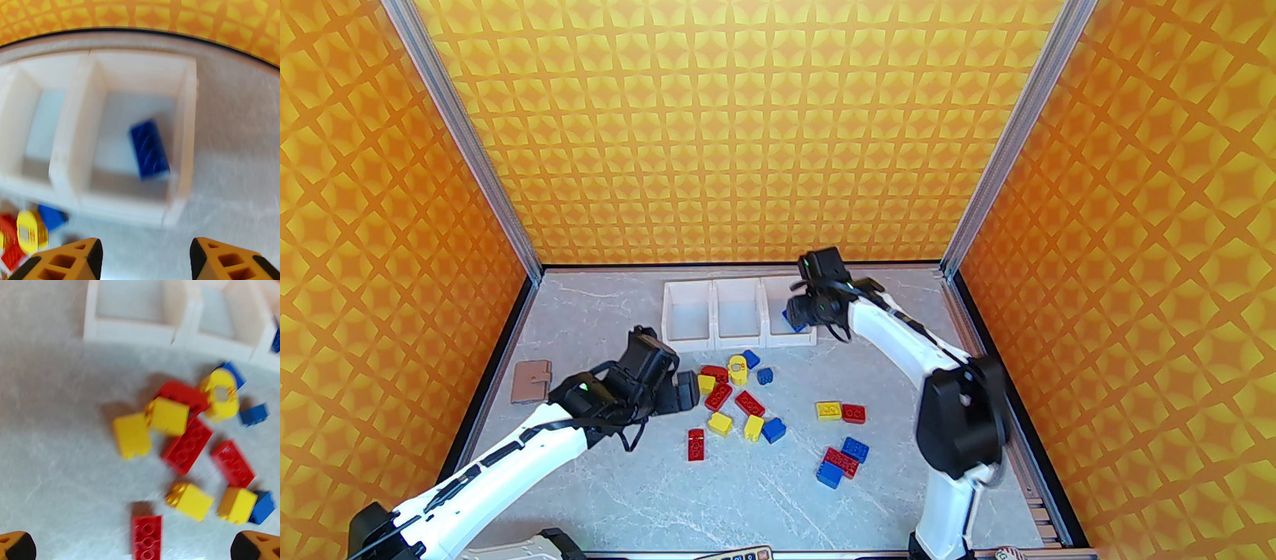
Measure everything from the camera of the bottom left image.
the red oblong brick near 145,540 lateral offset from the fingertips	Right 29 millimeters
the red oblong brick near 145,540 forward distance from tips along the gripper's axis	91 millimeters
